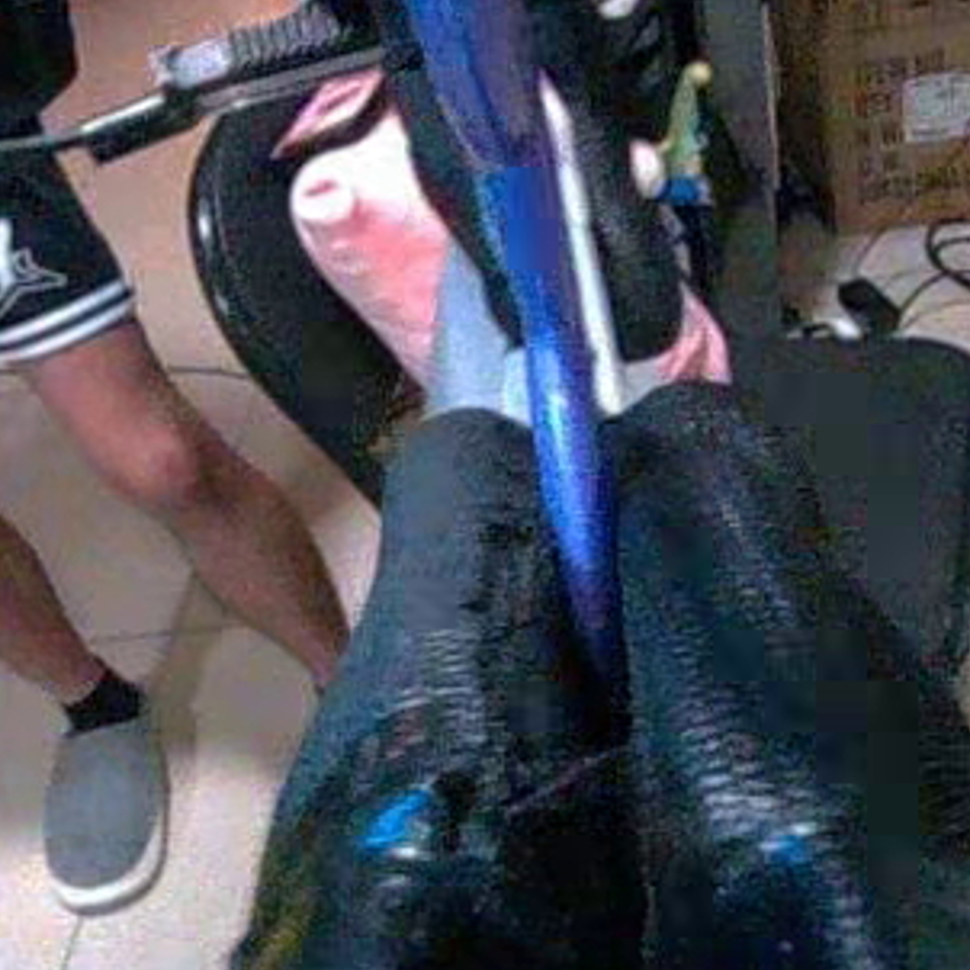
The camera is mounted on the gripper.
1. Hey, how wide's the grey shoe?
Roughly 10.4 cm.
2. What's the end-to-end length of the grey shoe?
16.9 cm or so.
